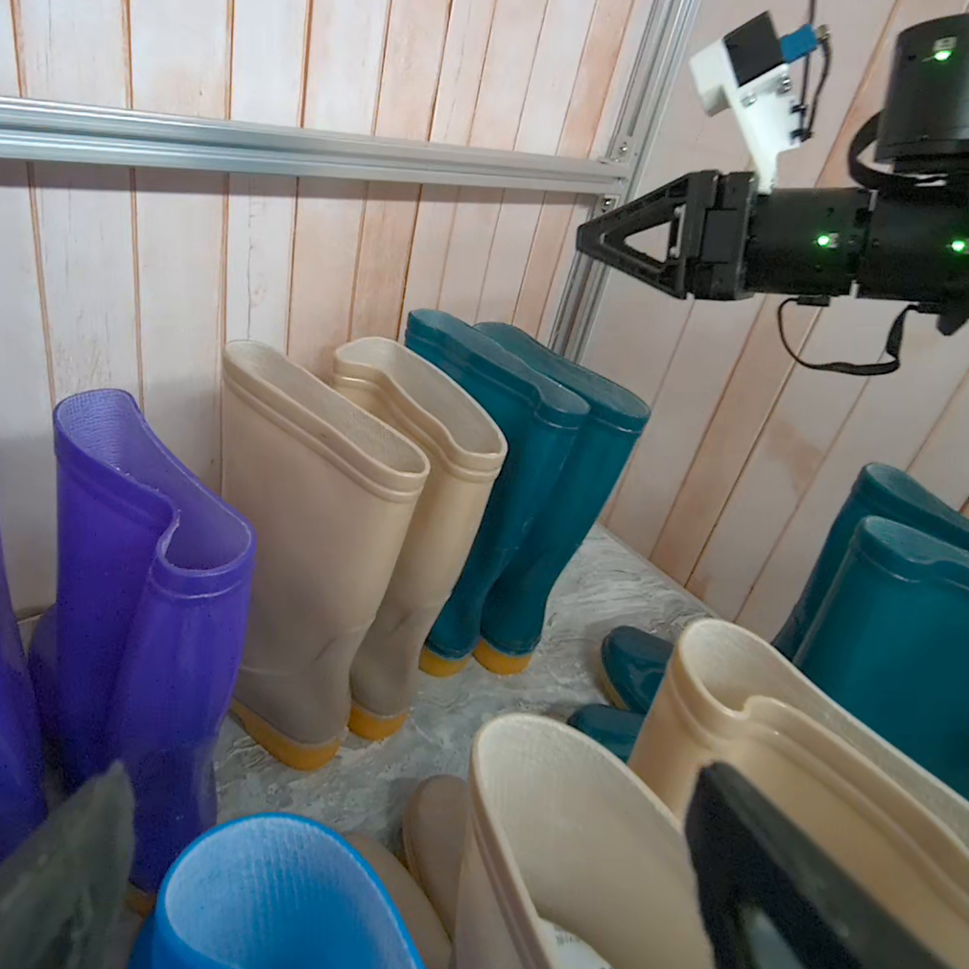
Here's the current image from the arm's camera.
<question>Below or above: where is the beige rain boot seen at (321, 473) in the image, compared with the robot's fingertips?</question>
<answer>Above.</answer>
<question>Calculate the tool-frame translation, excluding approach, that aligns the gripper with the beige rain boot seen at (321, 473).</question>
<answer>Left by 51 mm, down by 100 mm.</answer>
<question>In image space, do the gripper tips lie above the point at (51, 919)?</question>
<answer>Yes.</answer>
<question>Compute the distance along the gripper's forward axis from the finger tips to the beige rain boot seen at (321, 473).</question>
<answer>Around 256 mm.</answer>
